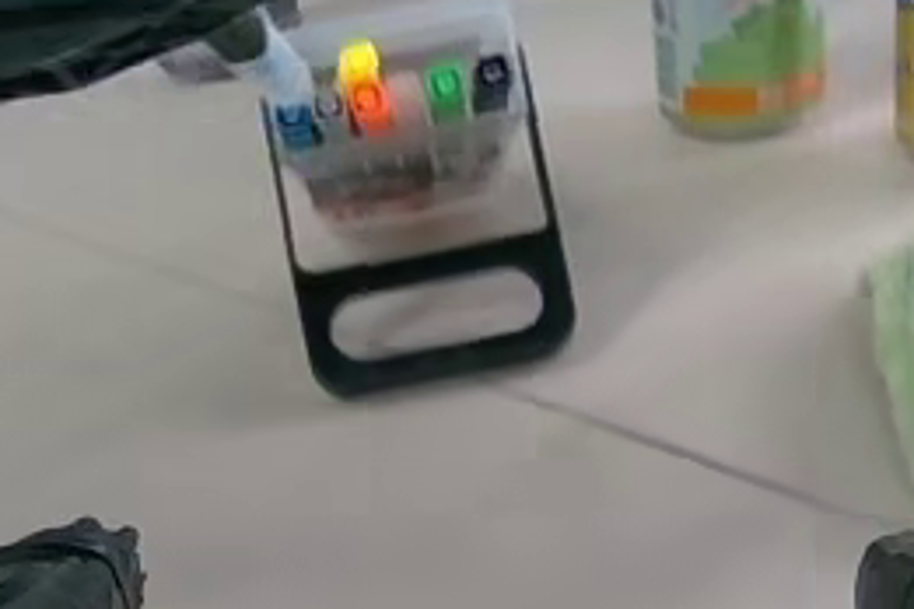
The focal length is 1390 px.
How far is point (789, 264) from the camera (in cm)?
42.2
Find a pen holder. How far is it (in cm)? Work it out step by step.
Pixel: (411, 169)
Opposite edges: (377, 11), (450, 375)
Apparent size = √((450 - 377)² + (375 - 11)²) = 371 px
Real size ≈ 10.6 cm
Depth = focal length · real size / apparent size = 1390 · 10.6 / 371 = 39.7 cm
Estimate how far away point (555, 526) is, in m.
0.332
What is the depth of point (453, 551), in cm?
33.1
